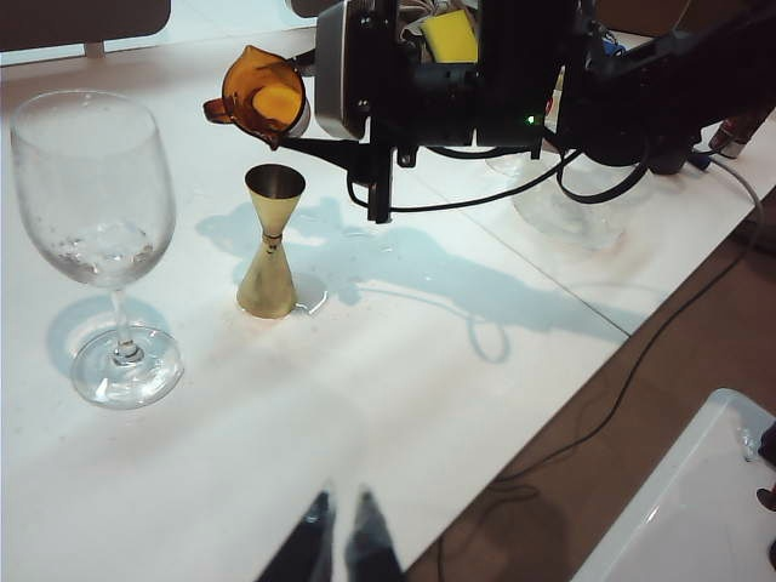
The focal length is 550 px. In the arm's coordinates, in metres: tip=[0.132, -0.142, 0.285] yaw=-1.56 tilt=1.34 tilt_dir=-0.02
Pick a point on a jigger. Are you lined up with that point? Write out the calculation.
Jigger: pixel (264, 294)
Where the gripper would land, going straight down: below the image
Gap right in the image ≈ -0.070 m
Gap up in the image ≈ 0.293 m
Image right, in the arm's axes = (cos(yaw), sin(yaw)) = (cos(-1.56), sin(-1.56)) = (0.011, -1.000)
Image up, in the arm's axes = (-sin(yaw), cos(yaw)) = (1.000, 0.011)
Move = gap right · image right + gap up · image up = -0.070 · (0.011, -1.000) + 0.293 · (1.000, 0.011) = (0.292, 0.073) m
Target = tip + move = (0.132, -0.142) + (0.292, 0.073) = (0.424, -0.069) m
Distance to move = √(0.292² + 0.073²) = 0.301 m
Lined up (within 0.02 m)? 0.301 ≥ 0.02, so no
